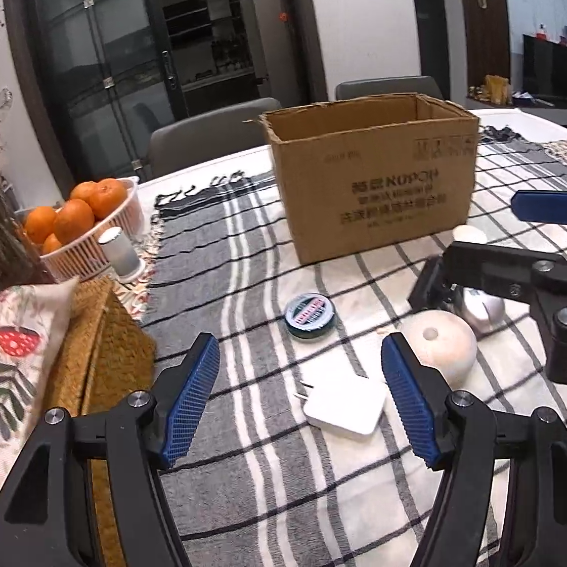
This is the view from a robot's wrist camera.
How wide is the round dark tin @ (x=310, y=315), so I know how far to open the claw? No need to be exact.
around 5 cm
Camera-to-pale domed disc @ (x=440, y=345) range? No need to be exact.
around 22 cm
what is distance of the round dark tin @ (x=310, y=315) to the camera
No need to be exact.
around 28 cm
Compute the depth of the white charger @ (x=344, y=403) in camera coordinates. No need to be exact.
around 21 cm
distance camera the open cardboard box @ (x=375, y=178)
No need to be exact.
around 30 cm
